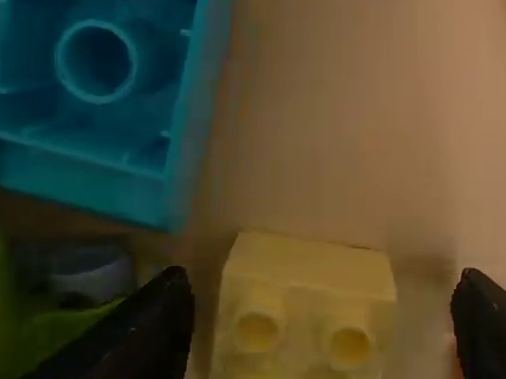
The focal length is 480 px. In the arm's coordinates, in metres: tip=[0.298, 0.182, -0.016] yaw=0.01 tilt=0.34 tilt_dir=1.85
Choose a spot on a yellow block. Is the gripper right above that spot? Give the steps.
Yellow block: pixel (305, 318)
Spot straight below the gripper: (321, 295)
Gap right in the image ≈ -0.002 m
Gap up in the image ≈ 0.001 m
Image right, in the arm's axes = (cos(yaw), sin(yaw)) = (cos(0.01), sin(0.01)) = (1.000, 0.010)
Image up, in the arm's axes = (-sin(yaw), cos(yaw)) = (-0.010, 1.000)
Move = gap right × image right + gap up × image up = -0.002 × (1.000, 0.010) + 0.001 × (-0.010, 1.000) = (-0.002, 0.001) m
New position = tip + move = (0.298, 0.182) + (-0.002, 0.001) = (0.296, 0.183) m
Distance to move = √((-0.002)² + 0.001²) = 0.002 m
Lined up (within 0.02 m)? 0.002 < 0.02, so yes
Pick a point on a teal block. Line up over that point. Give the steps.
Teal block: pixel (96, 58)
Spot straight below the gripper: (321, 295)
Gap right in the image ≈ -0.037 m
Gap up in the image ≈ 0.047 m
Image right, in the arm's axes = (cos(yaw), sin(yaw)) = (cos(0.01), sin(0.01)) = (1.000, 0.010)
Image up, in the arm's axes = (-sin(yaw), cos(yaw)) = (-0.010, 1.000)
Move = gap right × image right + gap up × image up = -0.037 × (1.000, 0.010) + 0.047 × (-0.010, 1.000) = (-0.037, 0.047) m
New position = tip + move = (0.298, 0.182) + (-0.037, 0.047) = (0.261, 0.229) m
Distance to move = √((-0.037)² + 0.047²) = 0.060 m
Lined up already (within 0.02 m)? 0.060 ≥ 0.02, so no
